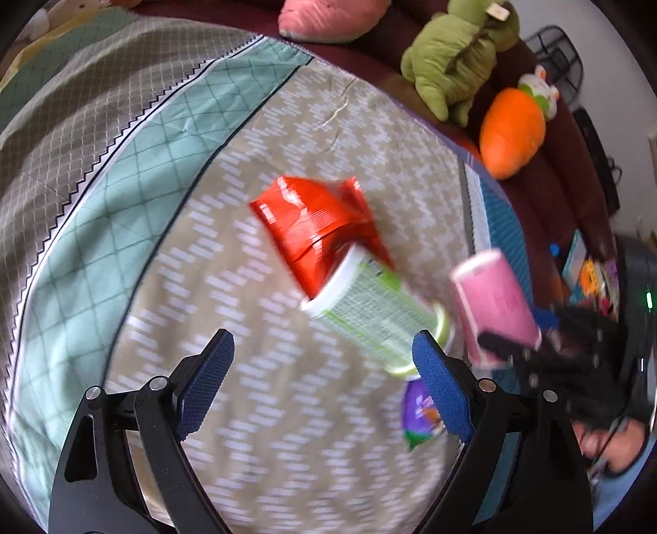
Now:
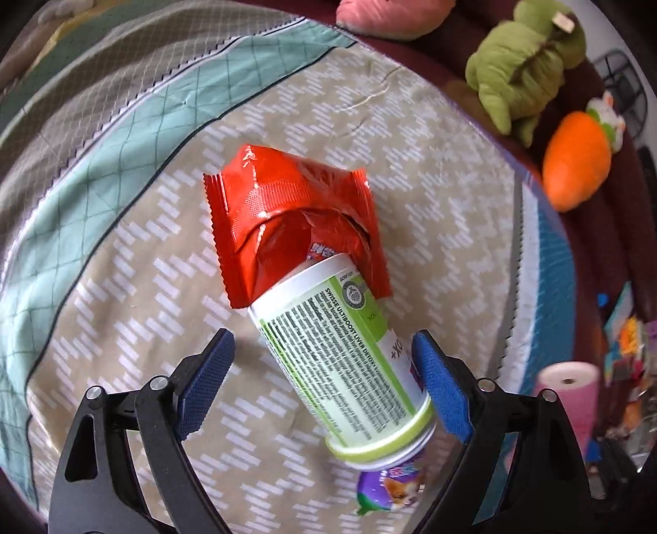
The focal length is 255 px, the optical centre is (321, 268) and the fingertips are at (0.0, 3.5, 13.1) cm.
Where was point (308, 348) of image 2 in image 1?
[364, 313]
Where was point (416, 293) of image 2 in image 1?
[405, 266]
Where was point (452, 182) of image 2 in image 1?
[411, 176]
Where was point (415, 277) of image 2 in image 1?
[402, 255]
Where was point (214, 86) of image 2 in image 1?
[208, 113]
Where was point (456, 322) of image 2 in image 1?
[435, 284]
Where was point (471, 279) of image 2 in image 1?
[439, 250]
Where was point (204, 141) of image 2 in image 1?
[222, 167]
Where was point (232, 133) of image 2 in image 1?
[244, 158]
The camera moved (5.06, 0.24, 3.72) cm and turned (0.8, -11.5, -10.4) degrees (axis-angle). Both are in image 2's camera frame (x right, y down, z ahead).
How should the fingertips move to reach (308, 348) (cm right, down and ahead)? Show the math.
Match in image 1: (364, 313)
Lens distortion: small
Without the rotation = (364, 313) rotated by (-0.8, 11.5, 10.4) degrees = (409, 331)
Shift in x = 409 - 308 = 101 px
Pixels from centre = 409 - 321 = 88 px
Depth = (focal length × move right - pixels from centre × move ahead) / shift = (255 × 5.06 - 88 × 3.72) / 101 = (1290.3 - 327.36) / 101 = 962.94 / 101 = 9.5 cm
Right of the camera = (x - centre x) × depth / focal length = (308 - 321) × 9.5 / 255 = -0.5 cm
Down from the camera = (y - centre y) × depth / focal length = (348 - 268) × 9.5 / 255 = 3.0 cm
From the fingertips = (right, down, depth) - fingertips = (-0.5, 3.0, 9.5) - (0.0, 3.5, 13.1) = (-0.5, -0.5, -3.6) cm
Between the fingers? maybe
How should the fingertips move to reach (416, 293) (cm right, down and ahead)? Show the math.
Match in image 1: (405, 266)
Lens distortion: small
Without the rotation = (405, 266) rotated by (-0.8, 11.5, 10.4) degrees = (465, 291)
Shift in x = 465 - 416 = 49 px
Pixels from centre = 465 - 321 = 144 px
Depth = (focal length × move right - pixels from centre × move ahead) / shift = (255 × 5.06 - 144 × 3.72) / 49 = (1290.3 - 535.68) / 49 = 754.62 / 49 = 15.4 cm
Right of the camera ≈ 6.0 cm
Down from the camera ≈ 1.6 cm
From the fingertips = (right, down, depth) - fingertips = (6.0, 1.6, 15.4) - (0.0, 3.5, 13.1) = (6.0, -1.9, 2.3) cm
Between the fingers? no
